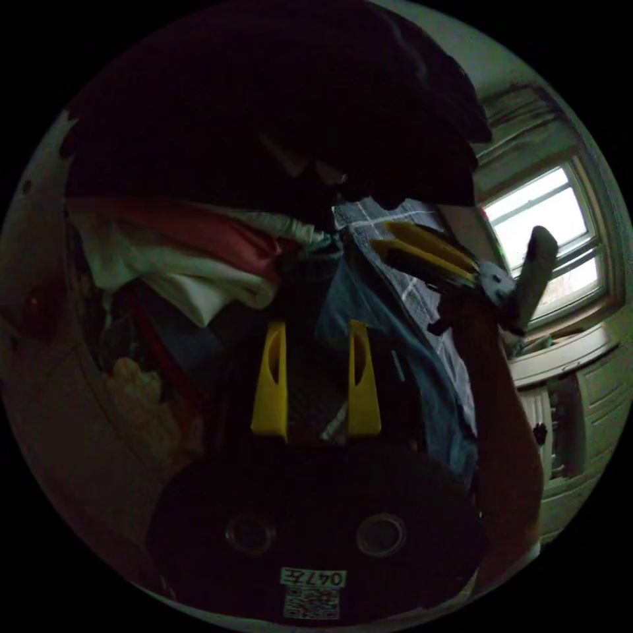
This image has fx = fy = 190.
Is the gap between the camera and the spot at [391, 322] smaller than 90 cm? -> Yes.
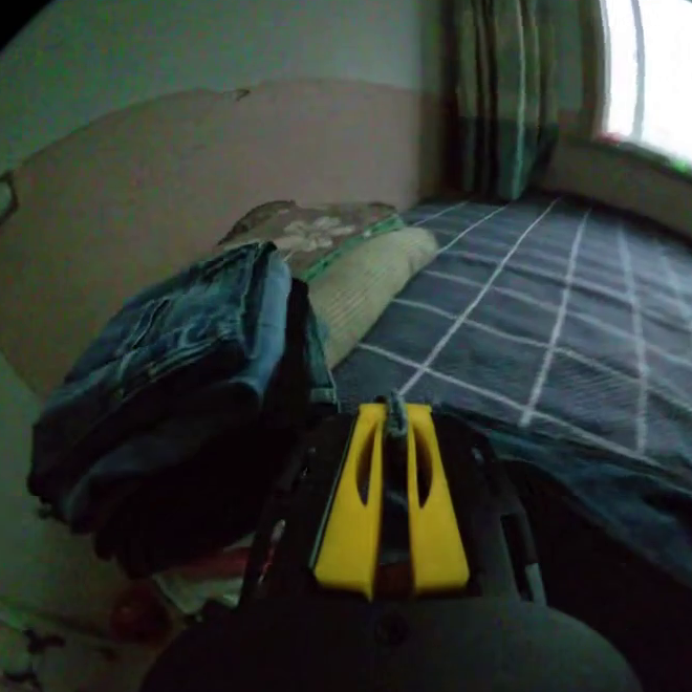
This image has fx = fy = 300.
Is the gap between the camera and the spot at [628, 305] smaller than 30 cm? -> No.
